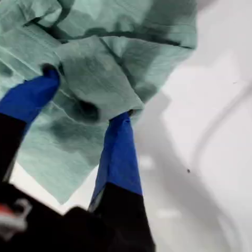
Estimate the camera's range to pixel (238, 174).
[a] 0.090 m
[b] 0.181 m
b

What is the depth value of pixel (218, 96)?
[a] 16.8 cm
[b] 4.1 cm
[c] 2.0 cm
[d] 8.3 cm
a

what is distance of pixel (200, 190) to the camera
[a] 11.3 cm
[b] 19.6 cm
b

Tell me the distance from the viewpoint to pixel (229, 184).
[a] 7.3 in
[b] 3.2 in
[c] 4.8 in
a

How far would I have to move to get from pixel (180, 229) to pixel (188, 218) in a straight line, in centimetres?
1.5 cm.

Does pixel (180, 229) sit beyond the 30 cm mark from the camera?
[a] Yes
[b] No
b

